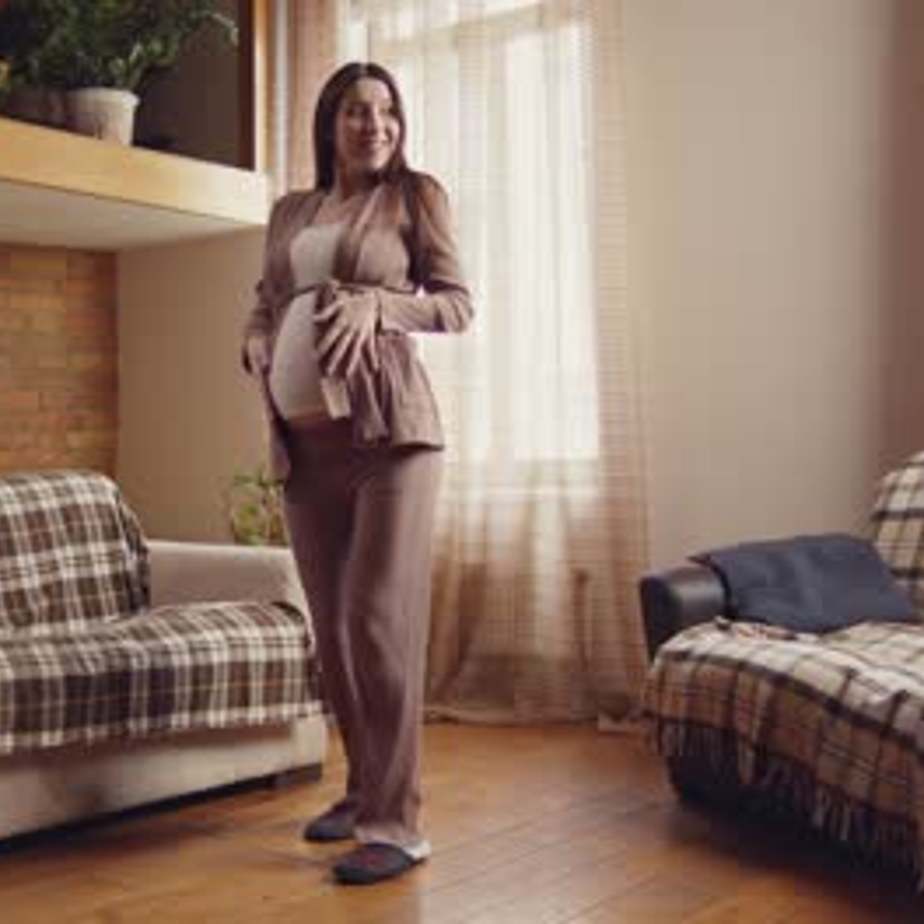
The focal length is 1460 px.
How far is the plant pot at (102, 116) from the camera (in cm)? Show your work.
Opposite edges: (65, 103), (139, 103)
Real size ≈ 23.8 cm
Size in pixels = 139 - 65 = 74 px
Depth = focal length * real size / size in pixels = 1460 * 23.8 / 74 = 469.6 cm
